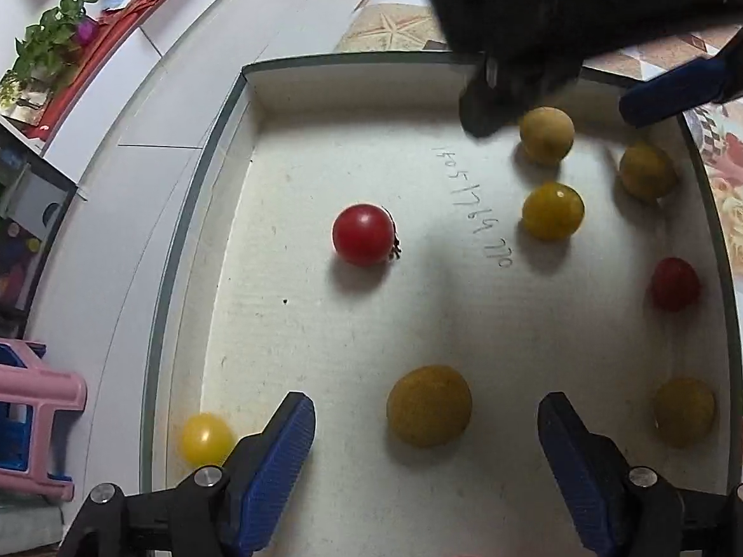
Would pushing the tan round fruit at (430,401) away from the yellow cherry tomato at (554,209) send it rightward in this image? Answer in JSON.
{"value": "no"}

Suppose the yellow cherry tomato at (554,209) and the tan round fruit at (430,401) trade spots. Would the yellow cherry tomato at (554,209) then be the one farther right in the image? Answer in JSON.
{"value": "no"}

